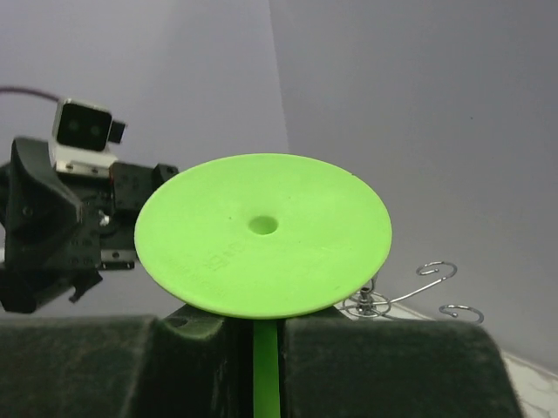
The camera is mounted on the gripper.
Operator: Need the camera-distance difference: the point at (504, 138) minus the point at (216, 292). I need it in millimeters. Leave out the unit.
Robot: 523
Operator: is the point at (28, 252) behind the point at (541, 275) depth-wise
Return a boolean.
Robot: false
Operator: depth check: the point at (101, 219) vs the point at (348, 286), which is farther
Robot: point at (101, 219)
Operator: How far is the point at (101, 219) located from the point at (504, 138)? I need it in millimeters. Leave out the unit.
Robot: 644
Operator: Depth to the point at (4, 178), please. I need it in millimeters. Leave out the unit.
Robot: 307
